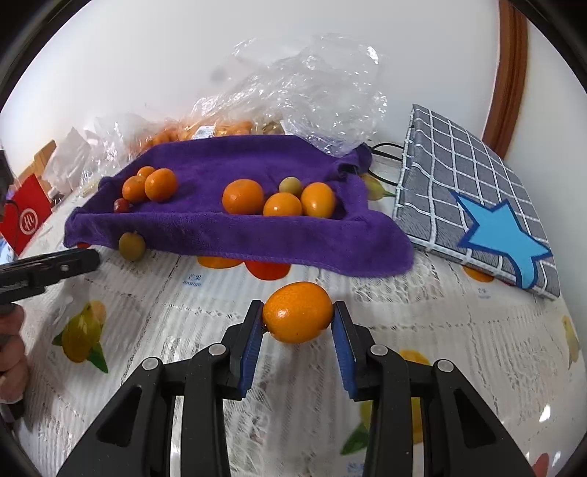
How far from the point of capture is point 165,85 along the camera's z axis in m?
0.373

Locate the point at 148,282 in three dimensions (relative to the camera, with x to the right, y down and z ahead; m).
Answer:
(-0.126, 0.028, 0.159)

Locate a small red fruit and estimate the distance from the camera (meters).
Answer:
(121, 206), 0.208 meters

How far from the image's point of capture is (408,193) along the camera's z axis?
0.219 metres

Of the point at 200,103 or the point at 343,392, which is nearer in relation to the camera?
the point at 343,392

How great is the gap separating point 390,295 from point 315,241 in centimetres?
6.8

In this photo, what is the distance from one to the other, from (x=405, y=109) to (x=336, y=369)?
50.5 cm

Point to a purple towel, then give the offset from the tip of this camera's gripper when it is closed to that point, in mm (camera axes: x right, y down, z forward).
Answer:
(250,228), offset (-35, -51, 30)

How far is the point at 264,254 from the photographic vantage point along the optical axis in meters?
0.172

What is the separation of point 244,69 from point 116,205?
1.196ft

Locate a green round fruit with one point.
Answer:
(131,246)

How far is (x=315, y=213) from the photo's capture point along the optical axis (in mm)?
190

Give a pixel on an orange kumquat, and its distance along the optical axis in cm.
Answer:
(298,312), 10.2 cm

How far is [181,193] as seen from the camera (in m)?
0.247

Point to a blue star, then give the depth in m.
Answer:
(477, 206), 0.210 m

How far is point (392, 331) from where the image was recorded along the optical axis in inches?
5.28

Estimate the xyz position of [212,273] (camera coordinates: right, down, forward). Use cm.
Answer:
(-6.7, 2.0, 16.9)

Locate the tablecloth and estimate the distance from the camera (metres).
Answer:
(440,349), 0.121 metres

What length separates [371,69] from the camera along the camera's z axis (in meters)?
0.209

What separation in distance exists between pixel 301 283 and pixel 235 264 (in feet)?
0.266

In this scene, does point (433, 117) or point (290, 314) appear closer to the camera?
point (290, 314)

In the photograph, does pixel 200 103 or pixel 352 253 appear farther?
pixel 200 103

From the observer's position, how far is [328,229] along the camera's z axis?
0.154 m
